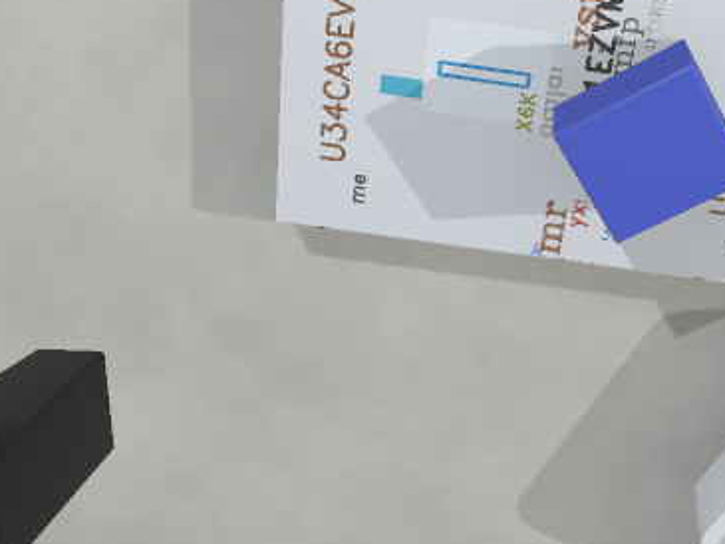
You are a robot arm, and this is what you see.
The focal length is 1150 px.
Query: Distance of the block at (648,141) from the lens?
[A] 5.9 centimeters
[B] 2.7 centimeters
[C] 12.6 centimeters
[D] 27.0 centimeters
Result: D
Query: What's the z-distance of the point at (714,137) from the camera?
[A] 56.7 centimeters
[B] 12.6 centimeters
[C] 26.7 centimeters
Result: C
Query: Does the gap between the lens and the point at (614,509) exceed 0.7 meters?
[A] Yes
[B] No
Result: B
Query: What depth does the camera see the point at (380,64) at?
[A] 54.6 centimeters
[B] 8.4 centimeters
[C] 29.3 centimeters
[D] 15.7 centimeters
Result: C
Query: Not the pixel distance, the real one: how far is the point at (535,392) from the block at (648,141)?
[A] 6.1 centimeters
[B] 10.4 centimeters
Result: B
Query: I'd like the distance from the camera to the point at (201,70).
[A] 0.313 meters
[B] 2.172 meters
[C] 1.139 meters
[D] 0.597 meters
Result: A
